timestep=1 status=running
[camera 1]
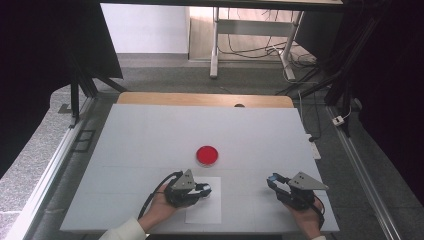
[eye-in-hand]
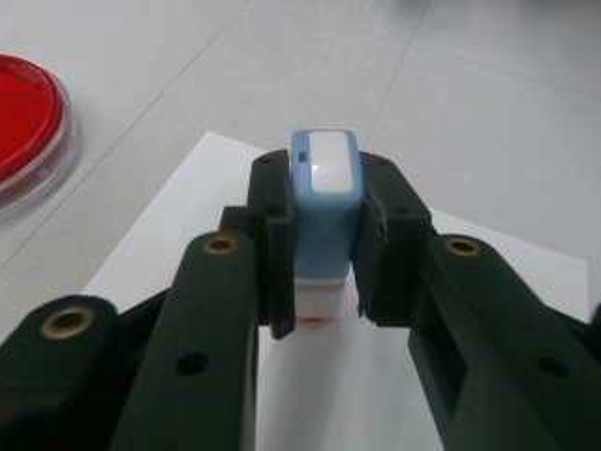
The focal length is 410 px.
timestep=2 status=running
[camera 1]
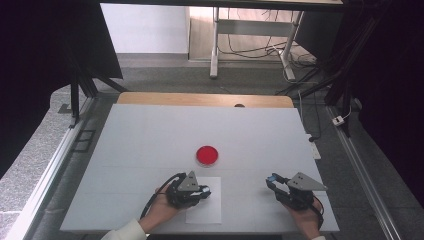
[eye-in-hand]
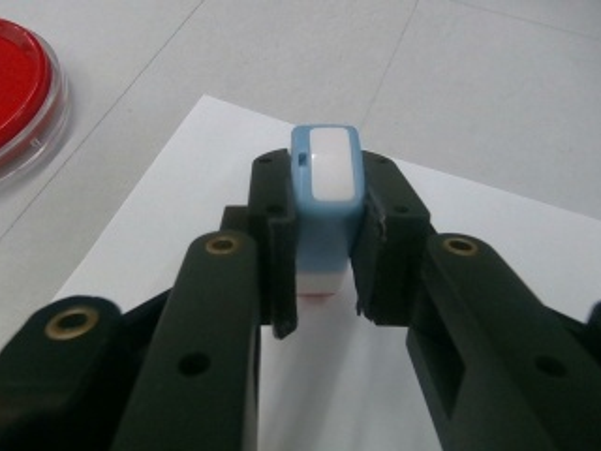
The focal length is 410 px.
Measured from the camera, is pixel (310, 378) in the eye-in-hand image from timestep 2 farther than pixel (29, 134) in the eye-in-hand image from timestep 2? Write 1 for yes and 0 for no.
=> 0
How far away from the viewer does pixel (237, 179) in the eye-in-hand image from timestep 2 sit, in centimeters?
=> Roughly 14.0 centimeters from the viewpoint.
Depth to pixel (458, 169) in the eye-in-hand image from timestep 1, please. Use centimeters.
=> 16.5 centimeters, roughly.
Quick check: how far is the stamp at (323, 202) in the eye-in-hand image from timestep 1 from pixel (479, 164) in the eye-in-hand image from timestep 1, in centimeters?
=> Best guess: 10.2 centimeters.
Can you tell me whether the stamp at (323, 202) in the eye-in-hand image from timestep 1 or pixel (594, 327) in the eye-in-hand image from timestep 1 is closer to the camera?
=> Pixel (594, 327) in the eye-in-hand image from timestep 1 is in front.
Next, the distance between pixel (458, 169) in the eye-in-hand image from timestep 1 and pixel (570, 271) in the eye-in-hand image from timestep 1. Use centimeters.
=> Just about 5.3 centimeters.
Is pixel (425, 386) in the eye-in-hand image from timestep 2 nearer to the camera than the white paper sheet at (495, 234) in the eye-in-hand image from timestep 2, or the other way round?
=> pixel (425, 386) in the eye-in-hand image from timestep 2
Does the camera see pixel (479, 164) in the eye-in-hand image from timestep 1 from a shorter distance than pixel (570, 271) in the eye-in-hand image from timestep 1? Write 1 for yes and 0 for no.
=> 0
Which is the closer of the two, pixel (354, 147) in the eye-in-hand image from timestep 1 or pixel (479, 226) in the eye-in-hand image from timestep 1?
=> Pixel (354, 147) in the eye-in-hand image from timestep 1 sits closer.
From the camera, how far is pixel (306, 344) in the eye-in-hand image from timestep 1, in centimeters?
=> Close to 12.1 centimeters.
